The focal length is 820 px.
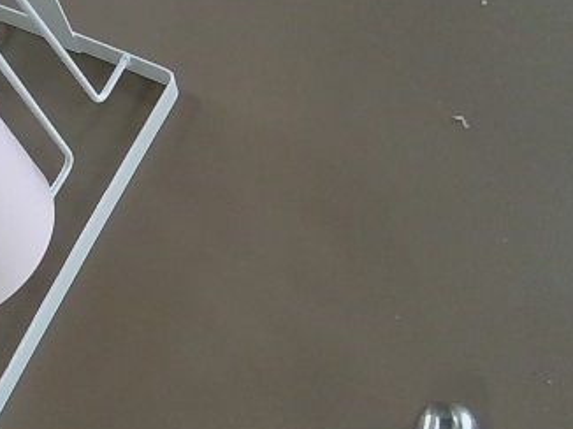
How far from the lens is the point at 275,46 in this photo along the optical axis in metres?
0.390

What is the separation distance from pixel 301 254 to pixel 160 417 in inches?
3.56

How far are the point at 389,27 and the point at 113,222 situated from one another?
15.8 centimetres

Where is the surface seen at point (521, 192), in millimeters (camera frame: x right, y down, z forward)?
(99, -9, 361)

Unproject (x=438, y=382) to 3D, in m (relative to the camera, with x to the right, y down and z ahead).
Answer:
(0.060, 0.067, 0.332)

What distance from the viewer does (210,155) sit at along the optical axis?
0.369 metres

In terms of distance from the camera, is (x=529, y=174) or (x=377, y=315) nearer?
(x=377, y=315)

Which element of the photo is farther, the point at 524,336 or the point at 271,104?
the point at 271,104

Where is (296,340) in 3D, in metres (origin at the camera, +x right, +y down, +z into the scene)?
(0.004, 0.052, 0.338)

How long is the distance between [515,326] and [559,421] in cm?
4.0

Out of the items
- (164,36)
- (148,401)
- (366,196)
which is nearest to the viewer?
(148,401)

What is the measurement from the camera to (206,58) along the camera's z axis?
0.388 meters

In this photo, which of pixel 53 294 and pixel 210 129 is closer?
pixel 53 294

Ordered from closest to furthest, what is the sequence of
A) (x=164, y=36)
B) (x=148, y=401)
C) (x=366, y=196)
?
(x=148, y=401) < (x=366, y=196) < (x=164, y=36)

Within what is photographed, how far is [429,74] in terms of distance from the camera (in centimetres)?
38.3

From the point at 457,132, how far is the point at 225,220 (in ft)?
0.359

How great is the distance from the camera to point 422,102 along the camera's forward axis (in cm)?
37.8

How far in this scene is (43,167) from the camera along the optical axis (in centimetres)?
36.4

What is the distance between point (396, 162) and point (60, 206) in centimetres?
15.0

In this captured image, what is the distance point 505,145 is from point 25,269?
0.217 m

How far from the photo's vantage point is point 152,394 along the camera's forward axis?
12.99 inches

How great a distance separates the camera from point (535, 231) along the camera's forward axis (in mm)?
354

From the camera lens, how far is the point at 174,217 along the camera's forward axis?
359 mm
